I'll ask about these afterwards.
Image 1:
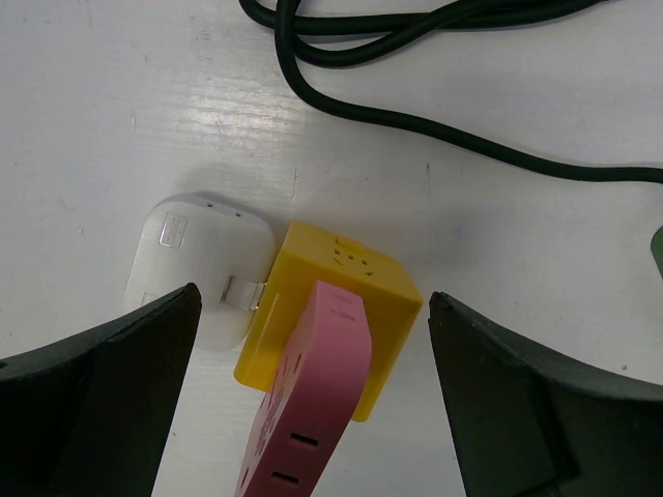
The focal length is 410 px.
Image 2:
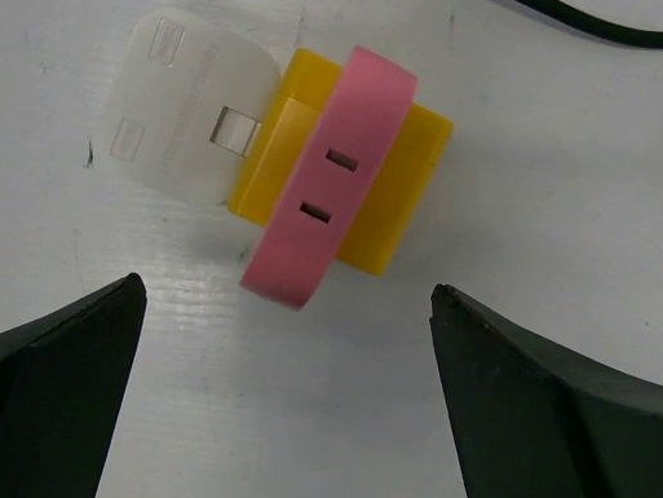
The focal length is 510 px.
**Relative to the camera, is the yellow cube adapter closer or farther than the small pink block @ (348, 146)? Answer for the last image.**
farther

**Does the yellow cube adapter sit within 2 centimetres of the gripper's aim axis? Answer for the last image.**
no

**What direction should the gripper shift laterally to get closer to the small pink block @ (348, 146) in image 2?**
right

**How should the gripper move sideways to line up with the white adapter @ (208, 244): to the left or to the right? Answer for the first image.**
left

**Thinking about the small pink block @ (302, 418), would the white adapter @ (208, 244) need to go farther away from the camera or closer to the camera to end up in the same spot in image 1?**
closer

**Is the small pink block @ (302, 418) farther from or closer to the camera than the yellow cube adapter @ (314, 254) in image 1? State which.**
closer

